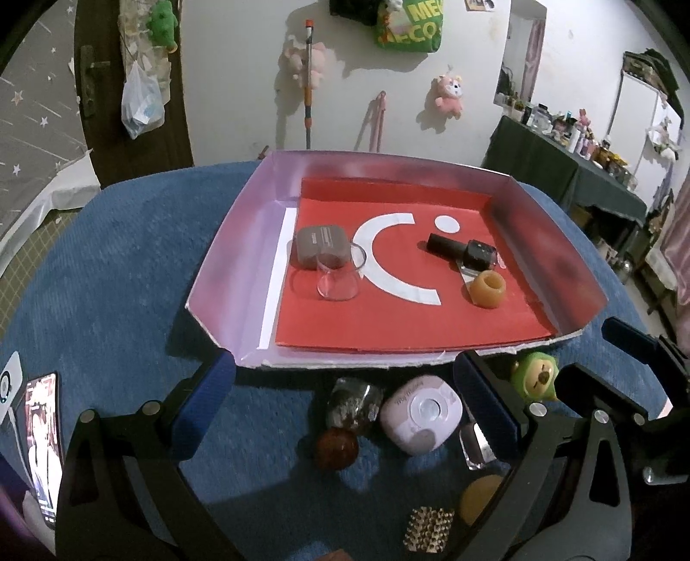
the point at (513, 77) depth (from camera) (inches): 40
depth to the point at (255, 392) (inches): 6
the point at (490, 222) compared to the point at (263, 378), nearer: point at (263, 378)
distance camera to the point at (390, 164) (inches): 11
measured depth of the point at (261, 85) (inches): 42
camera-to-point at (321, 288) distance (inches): 9
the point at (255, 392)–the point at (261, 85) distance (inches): 56
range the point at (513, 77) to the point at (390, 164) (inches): 64
